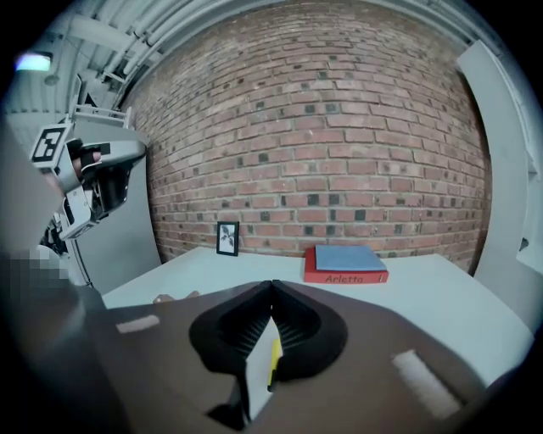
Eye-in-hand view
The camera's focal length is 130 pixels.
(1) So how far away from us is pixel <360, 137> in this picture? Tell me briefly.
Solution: The distance between the lens and pixel <360, 137> is 14.7in.
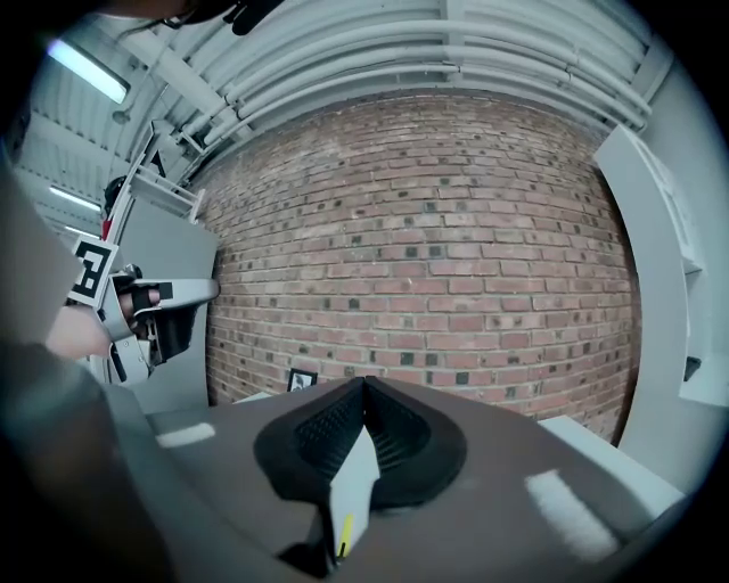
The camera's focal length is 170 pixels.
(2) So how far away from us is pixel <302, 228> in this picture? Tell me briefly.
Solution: The distance between the lens and pixel <302, 228> is 27.4in.
